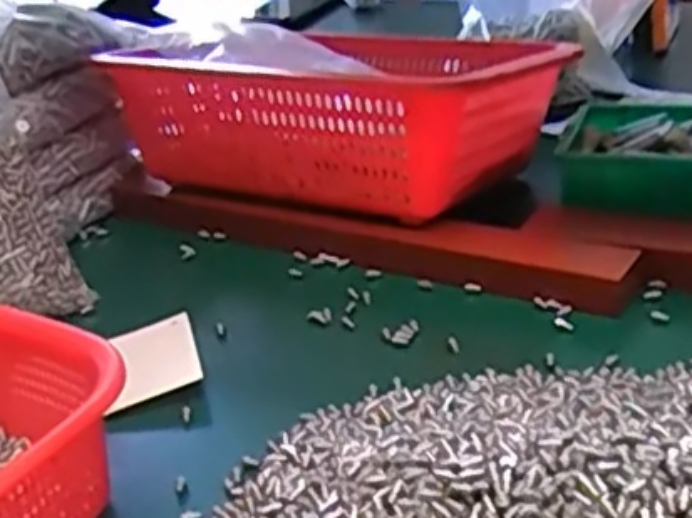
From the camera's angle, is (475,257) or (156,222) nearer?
(475,257)

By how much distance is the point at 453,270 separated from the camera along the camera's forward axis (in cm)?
63.2

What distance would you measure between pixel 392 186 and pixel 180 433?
0.714 feet

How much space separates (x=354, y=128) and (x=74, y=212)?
248 millimetres

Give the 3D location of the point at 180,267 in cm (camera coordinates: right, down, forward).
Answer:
(-11.9, 0.6, 71.2)

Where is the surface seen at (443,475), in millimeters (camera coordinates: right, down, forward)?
(40, 88, 405)

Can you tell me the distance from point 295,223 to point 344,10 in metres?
0.61

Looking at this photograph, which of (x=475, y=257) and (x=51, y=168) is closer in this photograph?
(x=475, y=257)

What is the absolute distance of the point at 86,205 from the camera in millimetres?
765

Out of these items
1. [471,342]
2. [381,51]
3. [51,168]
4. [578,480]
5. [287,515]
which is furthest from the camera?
[381,51]

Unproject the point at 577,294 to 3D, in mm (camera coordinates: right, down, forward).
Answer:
(134, 21, 586)

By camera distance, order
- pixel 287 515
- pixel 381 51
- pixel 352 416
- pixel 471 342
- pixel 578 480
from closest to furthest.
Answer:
pixel 578 480, pixel 287 515, pixel 352 416, pixel 471 342, pixel 381 51

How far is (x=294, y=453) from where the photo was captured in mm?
480

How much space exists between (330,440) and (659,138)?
0.34 m

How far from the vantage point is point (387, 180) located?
2.119 ft

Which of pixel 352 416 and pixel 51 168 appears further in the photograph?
pixel 51 168

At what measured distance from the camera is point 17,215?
24.44 inches

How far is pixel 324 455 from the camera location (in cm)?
47.0

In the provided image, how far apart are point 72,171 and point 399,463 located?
437 millimetres

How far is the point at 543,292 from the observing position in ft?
1.95

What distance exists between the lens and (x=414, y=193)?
2.075 ft

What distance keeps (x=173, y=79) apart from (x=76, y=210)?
128 mm

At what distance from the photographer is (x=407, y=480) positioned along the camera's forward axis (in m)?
0.41
